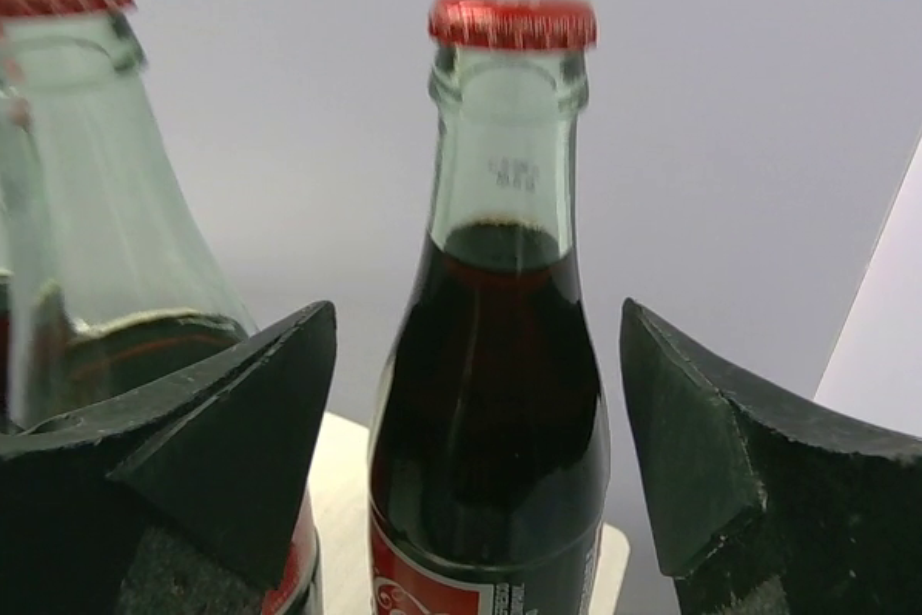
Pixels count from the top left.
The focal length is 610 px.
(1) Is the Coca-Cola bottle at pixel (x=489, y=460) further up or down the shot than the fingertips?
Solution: In the shot, the Coca-Cola bottle at pixel (x=489, y=460) appears further down.
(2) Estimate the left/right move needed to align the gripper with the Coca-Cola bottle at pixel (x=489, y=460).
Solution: About 0.4 centimetres right, I think.
